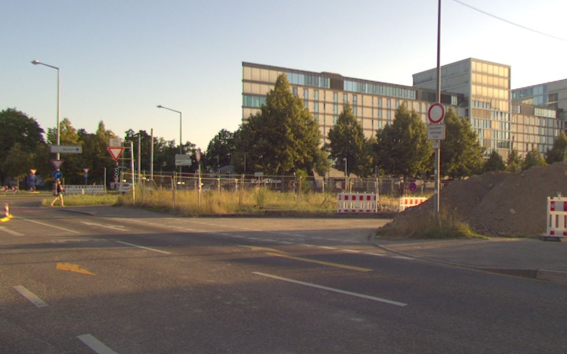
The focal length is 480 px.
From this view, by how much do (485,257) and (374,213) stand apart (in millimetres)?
15695

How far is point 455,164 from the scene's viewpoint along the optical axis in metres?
70.6

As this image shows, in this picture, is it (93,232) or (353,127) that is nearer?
(93,232)

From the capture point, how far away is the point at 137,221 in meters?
20.8

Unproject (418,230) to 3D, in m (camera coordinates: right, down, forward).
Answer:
(3.72, 1.42, 13.00)

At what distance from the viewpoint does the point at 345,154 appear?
208 ft

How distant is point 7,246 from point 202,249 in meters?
4.60

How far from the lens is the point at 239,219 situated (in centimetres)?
2267

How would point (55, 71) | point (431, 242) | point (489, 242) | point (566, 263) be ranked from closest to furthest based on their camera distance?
point (566, 263) → point (489, 242) → point (431, 242) → point (55, 71)

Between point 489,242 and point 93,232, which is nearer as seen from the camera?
point 489,242

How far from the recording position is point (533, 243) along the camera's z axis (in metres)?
10.7

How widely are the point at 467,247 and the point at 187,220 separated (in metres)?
13.9

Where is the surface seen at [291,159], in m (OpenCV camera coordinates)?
(0.98, -2.02, 55.79)

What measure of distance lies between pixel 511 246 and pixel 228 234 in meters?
8.43

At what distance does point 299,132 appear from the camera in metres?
57.7

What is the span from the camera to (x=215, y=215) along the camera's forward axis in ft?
74.7

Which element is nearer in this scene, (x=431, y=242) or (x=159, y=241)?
(x=431, y=242)

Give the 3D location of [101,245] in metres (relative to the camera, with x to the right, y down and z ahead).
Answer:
(-4.25, 1.57, 11.78)

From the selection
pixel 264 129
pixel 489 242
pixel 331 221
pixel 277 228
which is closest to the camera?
pixel 489 242

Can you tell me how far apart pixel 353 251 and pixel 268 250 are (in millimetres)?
1899

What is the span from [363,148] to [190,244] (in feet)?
176

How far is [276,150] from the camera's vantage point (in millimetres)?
55420

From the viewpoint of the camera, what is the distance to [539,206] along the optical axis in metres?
14.3
